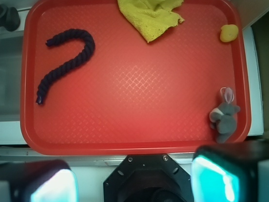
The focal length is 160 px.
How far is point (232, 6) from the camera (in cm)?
29.4
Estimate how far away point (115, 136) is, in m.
0.288
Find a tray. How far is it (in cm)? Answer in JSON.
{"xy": [134, 139], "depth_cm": 28.9}
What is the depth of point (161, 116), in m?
0.293
